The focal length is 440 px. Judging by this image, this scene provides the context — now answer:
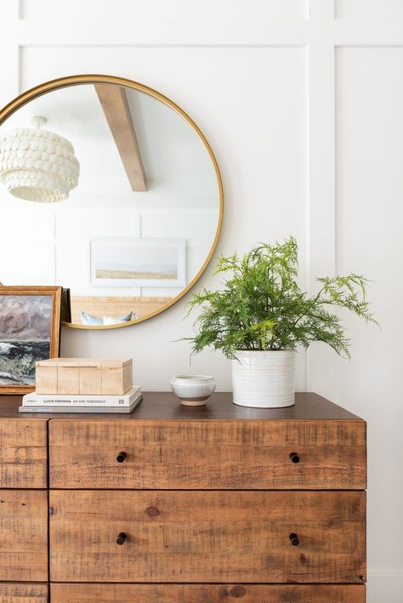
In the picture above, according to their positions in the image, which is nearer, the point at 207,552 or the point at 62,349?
the point at 207,552

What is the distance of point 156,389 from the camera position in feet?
5.29

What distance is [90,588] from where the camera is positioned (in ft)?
3.66

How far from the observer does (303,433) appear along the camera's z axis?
111 cm

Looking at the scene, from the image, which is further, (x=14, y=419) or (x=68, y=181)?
(x=68, y=181)

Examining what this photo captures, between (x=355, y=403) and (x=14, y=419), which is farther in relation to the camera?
(x=355, y=403)

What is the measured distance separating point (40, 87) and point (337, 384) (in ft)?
5.05

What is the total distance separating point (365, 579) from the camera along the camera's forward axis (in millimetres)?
1112

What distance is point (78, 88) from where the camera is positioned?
1.60 meters

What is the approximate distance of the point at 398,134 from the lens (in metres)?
1.62

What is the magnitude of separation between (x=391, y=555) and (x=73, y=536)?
117cm

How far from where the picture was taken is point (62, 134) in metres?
1.59

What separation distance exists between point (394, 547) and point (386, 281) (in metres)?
0.97

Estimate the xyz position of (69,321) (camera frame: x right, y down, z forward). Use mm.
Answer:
(-481, 74, 1585)

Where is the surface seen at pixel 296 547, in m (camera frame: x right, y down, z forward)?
(0.24, 0.63, 1.11)

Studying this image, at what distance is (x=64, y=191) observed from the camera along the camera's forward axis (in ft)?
5.22

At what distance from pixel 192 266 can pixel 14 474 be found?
0.86 metres

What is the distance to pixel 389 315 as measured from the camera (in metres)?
1.62

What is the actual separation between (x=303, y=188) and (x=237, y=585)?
129cm

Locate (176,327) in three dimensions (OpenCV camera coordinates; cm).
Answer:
(-9, 9, 161)

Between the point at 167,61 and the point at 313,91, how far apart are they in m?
0.55
